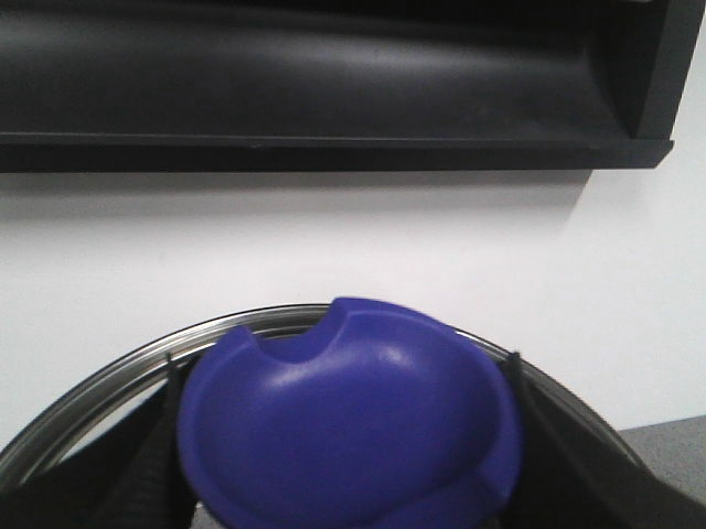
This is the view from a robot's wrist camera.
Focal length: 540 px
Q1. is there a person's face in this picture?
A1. no, there isn't

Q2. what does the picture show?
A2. a rounded dark blue object up close in front of a curved metal rim, with a white wall and a long black fixture behind it.

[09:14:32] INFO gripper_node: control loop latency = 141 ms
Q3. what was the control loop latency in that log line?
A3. the control loop latency was 141 ms.

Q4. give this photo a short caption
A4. close-up of a rounded blue object

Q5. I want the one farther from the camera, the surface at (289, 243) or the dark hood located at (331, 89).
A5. the surface at (289, 243)

